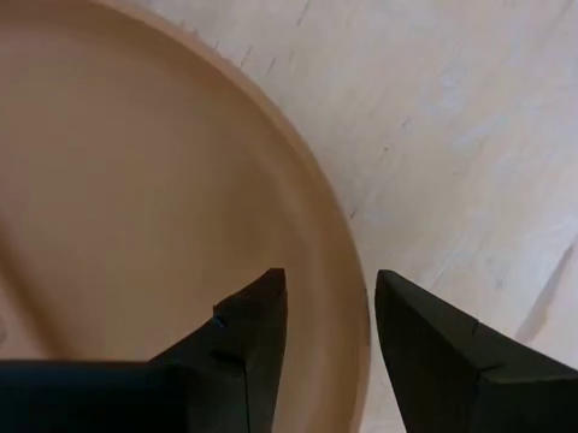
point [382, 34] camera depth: 125mm
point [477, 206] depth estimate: 134mm
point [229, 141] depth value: 124mm
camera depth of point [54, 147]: 120mm
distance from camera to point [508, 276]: 138mm
